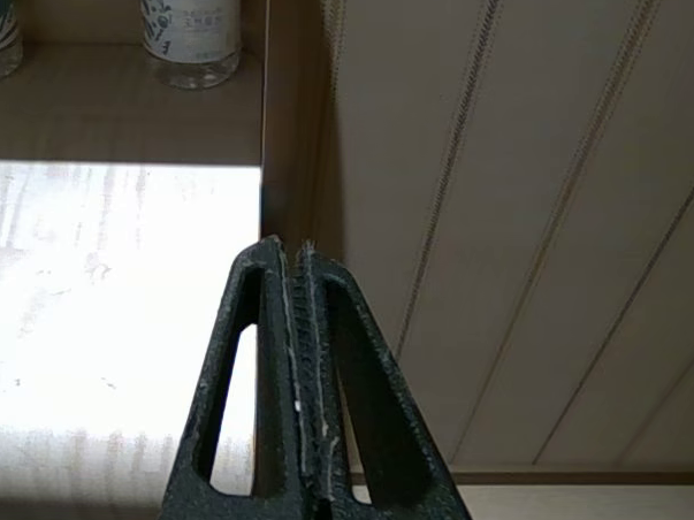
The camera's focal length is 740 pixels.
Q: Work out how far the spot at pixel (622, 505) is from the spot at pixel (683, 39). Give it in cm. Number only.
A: 83.3
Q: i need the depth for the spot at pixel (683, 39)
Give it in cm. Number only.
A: 67.5
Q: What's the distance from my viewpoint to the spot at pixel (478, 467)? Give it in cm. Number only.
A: 123.3
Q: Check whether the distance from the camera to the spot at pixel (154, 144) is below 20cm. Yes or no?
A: No.
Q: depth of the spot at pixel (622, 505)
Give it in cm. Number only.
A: 125.2
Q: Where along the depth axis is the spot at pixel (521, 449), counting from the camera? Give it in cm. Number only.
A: 119.3
